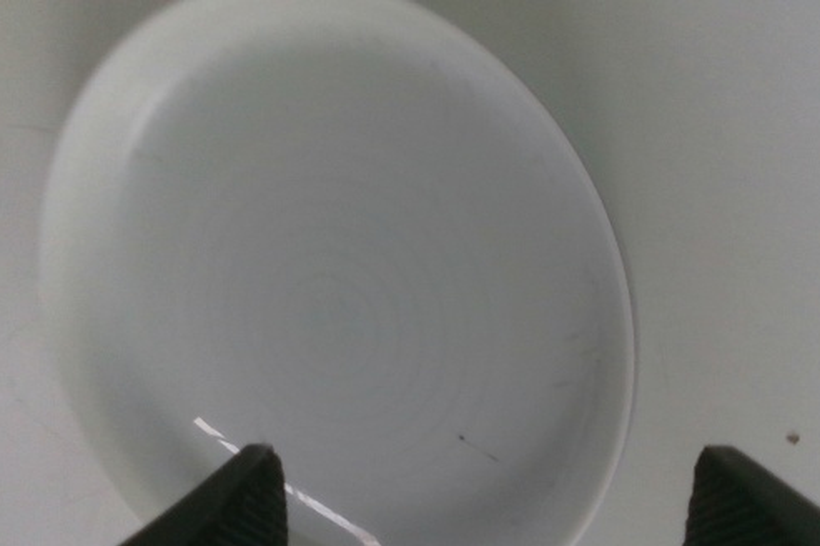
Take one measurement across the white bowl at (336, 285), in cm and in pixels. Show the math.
Real span ~ 16.0 cm
Edge pixels: (45, 299), (627, 299)
Span in the image = 627 - 45 = 582 px
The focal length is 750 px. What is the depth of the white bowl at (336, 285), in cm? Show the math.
Distance = focal length * real span / span in the image = 750 * 16.0 / 582 = 20.6 cm
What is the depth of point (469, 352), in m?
0.194
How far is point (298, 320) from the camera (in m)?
0.209
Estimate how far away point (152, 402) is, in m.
0.228
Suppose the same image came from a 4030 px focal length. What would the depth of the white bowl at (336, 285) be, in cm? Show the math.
Distance = focal length * real span / span in the image = 4030 * 16.0 / 582 = 110.8 cm
